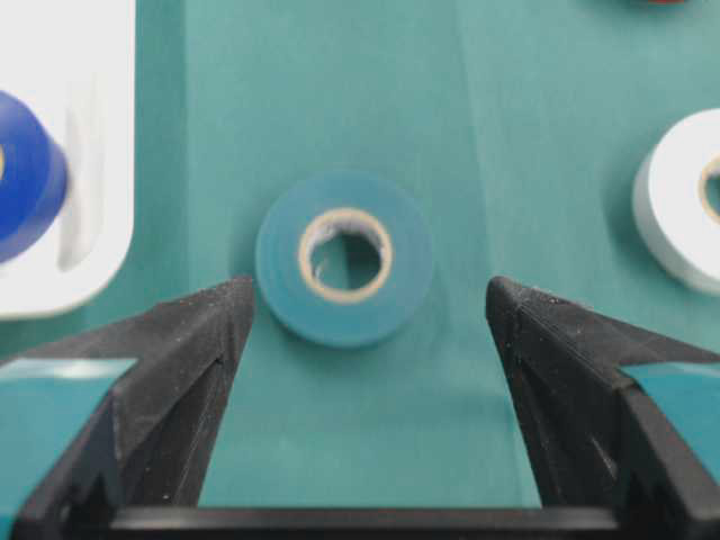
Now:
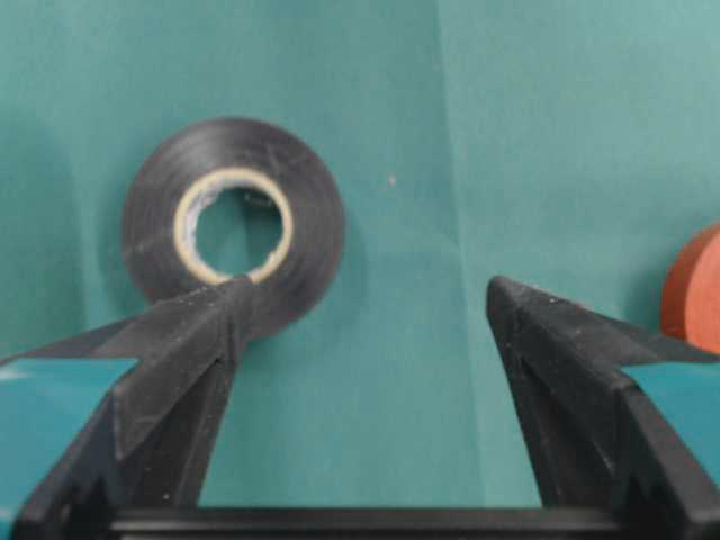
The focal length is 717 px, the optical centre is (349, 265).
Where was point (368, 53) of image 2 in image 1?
out of view
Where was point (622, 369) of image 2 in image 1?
on the gripper
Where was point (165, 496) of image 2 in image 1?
on the gripper
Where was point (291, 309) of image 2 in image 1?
moved
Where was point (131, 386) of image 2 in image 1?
on the gripper
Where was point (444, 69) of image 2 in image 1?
out of view
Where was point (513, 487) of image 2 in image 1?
[479, 32]
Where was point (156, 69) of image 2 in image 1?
out of view
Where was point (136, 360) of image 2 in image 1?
on the gripper
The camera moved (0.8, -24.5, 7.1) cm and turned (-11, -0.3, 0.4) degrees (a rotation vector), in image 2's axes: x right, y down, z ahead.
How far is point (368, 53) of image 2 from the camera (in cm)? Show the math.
Same point in image 1: out of view, so can't triangulate
Estimated depth ≈ 24.8 cm
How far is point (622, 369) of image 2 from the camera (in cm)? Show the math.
Same point in image 1: it moves with the camera, so can't triangulate
Estimated depth ≈ 10.1 cm
